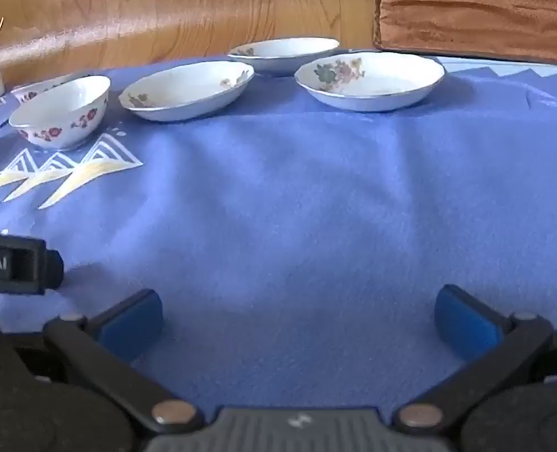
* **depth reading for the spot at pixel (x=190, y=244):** 19.8 centimeters
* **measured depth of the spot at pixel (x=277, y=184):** 23.1 centimeters
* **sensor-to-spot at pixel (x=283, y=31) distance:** 53.2 centimeters
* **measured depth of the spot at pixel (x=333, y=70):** 35.0 centimeters
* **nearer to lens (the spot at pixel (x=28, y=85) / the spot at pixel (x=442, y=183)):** The spot at pixel (x=442, y=183)
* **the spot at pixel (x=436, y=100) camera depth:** 29.8 centimeters
